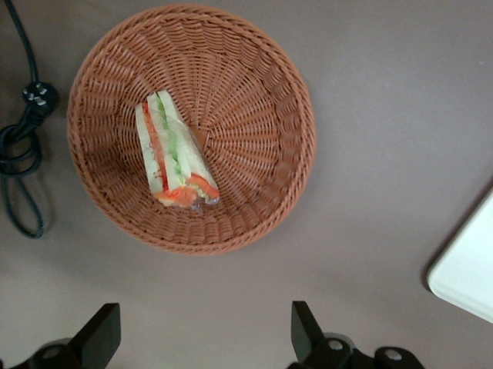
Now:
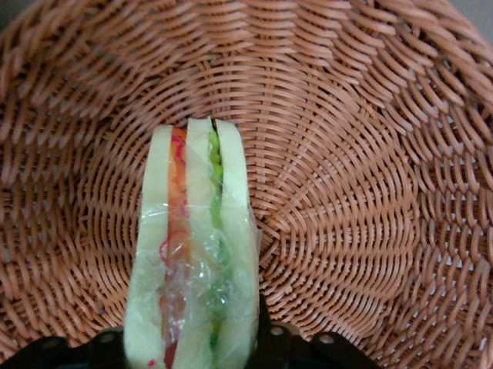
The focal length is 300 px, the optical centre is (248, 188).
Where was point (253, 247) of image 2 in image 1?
[183, 131]
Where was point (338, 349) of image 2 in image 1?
on the gripper
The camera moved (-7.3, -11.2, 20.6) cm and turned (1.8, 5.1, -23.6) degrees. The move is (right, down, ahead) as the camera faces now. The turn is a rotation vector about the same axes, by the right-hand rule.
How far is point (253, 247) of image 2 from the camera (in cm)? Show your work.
Same point in image 1: (183, 131)
Lens distortion: small
With the camera's turn undone = (183, 131) rotated by (-1.8, -5.1, 23.6) degrees = (183, 113)
Shift in y = 113 − 247 = -134 px
Pixels from centre = 113 − 188 = -75 px
Depth = (focal length × move down − pixels from centre × move ahead) ÷ shift = (300 × (-11.2) − (-75) × 20.6) ÷ (-134) = (-3360 − (-1545)) ÷ (-134) = -1815 ÷ (-134) = 13.5 cm
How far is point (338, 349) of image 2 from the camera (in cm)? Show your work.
Same point in image 1: it moves with the camera, so can't triangulate
Depth by eye ≈ 10.2 cm
